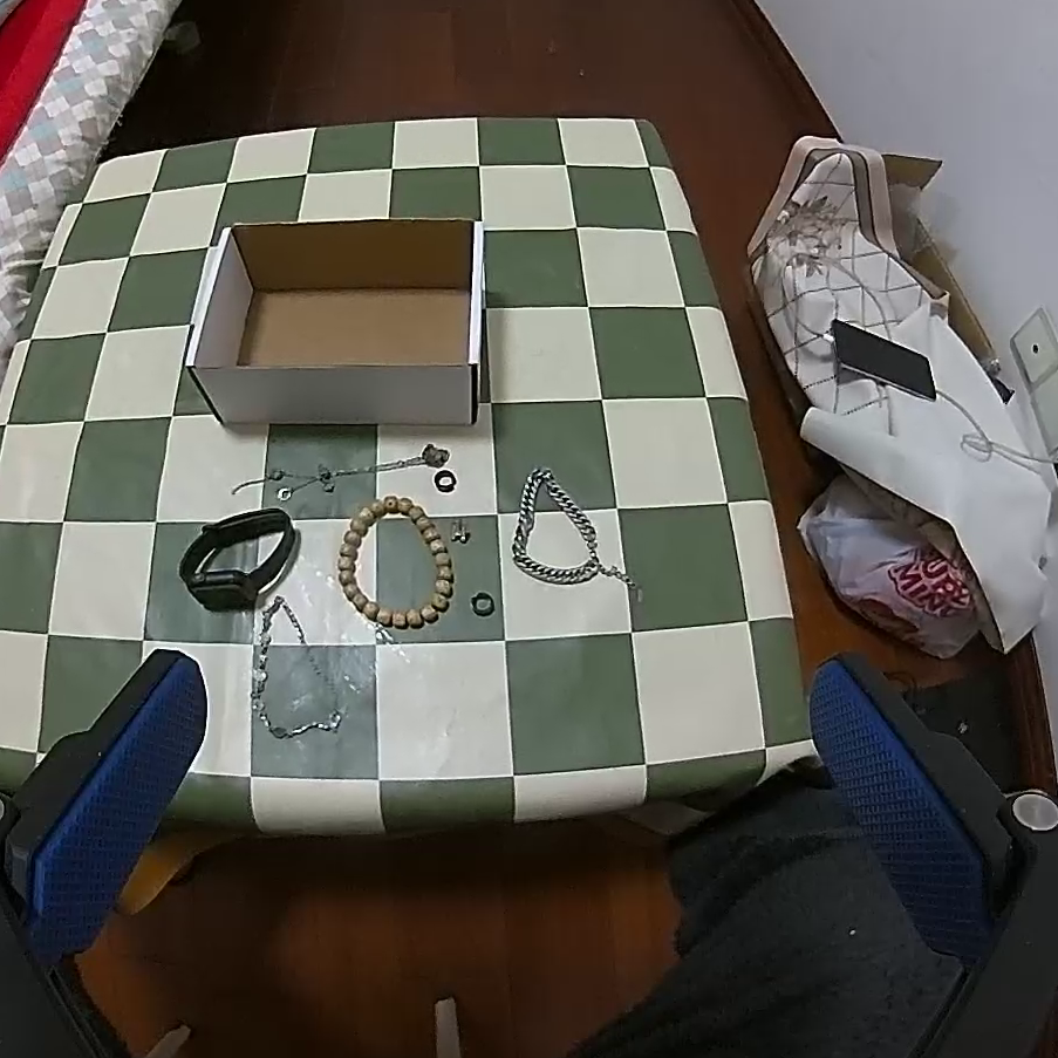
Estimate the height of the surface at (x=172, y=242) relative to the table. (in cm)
0.0 centimetres
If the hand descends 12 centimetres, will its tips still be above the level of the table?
yes
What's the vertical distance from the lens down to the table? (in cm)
42.7 centimetres
